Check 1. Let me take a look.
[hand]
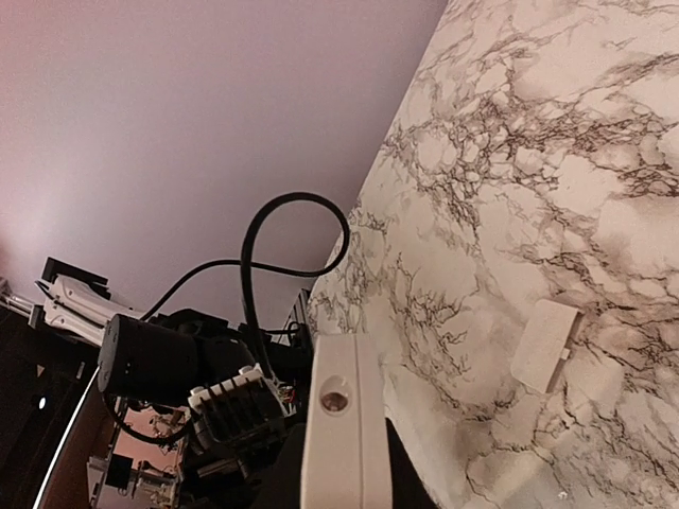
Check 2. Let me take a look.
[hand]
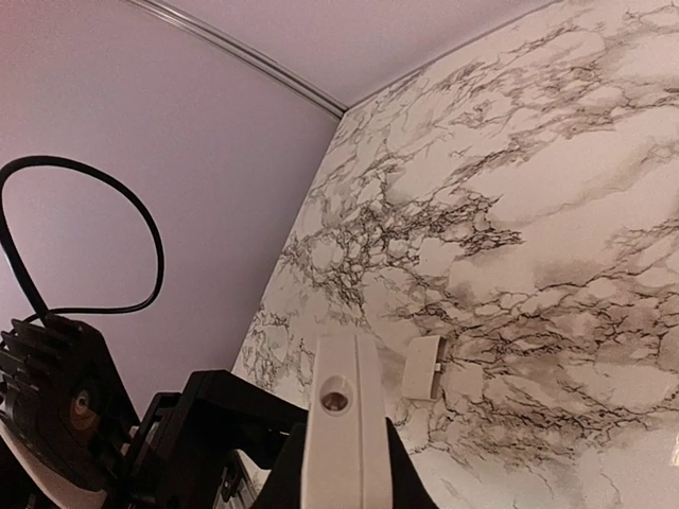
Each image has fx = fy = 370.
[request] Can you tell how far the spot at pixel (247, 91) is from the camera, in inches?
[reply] 30.6 inches.
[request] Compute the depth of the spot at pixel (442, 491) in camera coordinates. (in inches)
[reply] 8.6 inches.
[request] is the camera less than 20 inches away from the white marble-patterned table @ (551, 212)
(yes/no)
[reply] Yes.
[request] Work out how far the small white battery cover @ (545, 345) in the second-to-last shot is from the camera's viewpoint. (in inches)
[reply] 7.5 inches.
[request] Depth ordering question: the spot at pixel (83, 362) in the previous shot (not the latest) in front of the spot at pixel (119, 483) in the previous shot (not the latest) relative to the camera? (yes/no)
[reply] Yes.
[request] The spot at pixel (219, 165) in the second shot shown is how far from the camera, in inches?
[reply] 29.5 inches.
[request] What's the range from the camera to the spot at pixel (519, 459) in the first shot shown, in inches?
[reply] 7.2 inches.
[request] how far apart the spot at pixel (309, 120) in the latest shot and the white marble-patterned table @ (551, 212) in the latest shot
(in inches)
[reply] 27.6 inches.
